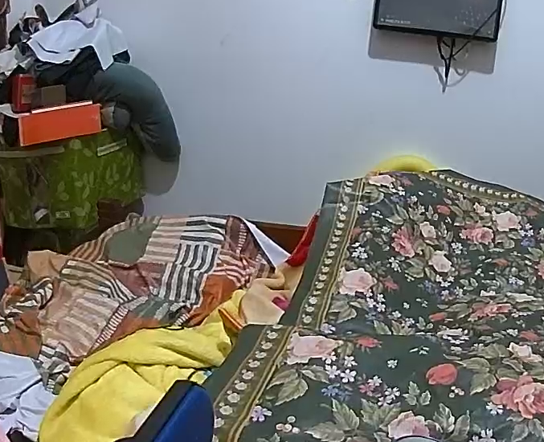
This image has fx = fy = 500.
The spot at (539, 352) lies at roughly 42.2 centimeters from the camera.
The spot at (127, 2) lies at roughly 173.5 centimeters from the camera.
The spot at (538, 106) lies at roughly 141.1 centimeters from the camera.
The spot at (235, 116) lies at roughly 175.0 centimeters from the camera.
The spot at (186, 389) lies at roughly 10.7 centimeters from the camera.
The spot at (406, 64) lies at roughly 151.4 centimeters from the camera.
